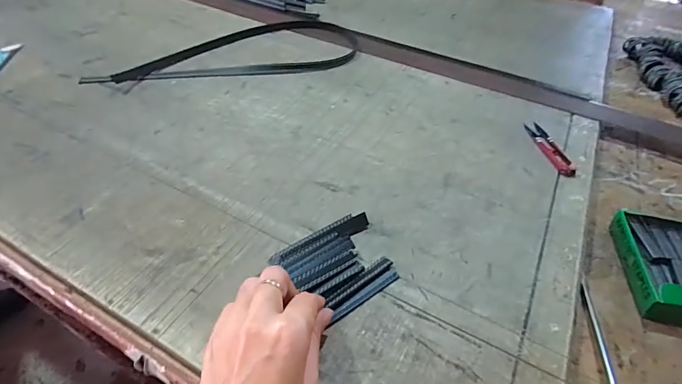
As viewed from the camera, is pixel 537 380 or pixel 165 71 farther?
pixel 165 71

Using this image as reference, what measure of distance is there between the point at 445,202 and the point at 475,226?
40mm

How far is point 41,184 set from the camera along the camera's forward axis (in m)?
0.40

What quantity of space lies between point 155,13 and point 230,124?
1.293 feet

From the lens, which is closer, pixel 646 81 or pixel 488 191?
pixel 488 191

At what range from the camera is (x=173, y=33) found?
2.173 ft

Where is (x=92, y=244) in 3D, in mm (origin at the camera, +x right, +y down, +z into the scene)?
(-223, 47, 346)

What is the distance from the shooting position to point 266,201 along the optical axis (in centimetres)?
39.5

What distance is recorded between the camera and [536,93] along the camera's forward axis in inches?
22.94

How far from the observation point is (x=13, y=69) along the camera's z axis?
546 mm

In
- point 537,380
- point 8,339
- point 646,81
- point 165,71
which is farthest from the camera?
point 8,339

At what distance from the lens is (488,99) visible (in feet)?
1.83

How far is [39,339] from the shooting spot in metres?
1.07

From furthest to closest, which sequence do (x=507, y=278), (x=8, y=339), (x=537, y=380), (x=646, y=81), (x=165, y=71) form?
(x=8, y=339) > (x=646, y=81) > (x=165, y=71) > (x=507, y=278) > (x=537, y=380)

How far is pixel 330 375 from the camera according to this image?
0.28m

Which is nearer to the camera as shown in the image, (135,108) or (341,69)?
(135,108)

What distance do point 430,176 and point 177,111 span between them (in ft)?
1.08

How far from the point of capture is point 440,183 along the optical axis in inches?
16.90

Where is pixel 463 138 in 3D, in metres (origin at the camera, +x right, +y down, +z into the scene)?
(0.155, -0.067, 0.486)

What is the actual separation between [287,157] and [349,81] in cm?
19.1

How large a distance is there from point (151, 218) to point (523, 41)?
73.5 cm

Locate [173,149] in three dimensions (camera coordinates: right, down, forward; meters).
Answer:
(-0.193, -0.049, 0.444)

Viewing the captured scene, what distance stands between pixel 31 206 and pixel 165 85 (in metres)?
0.23
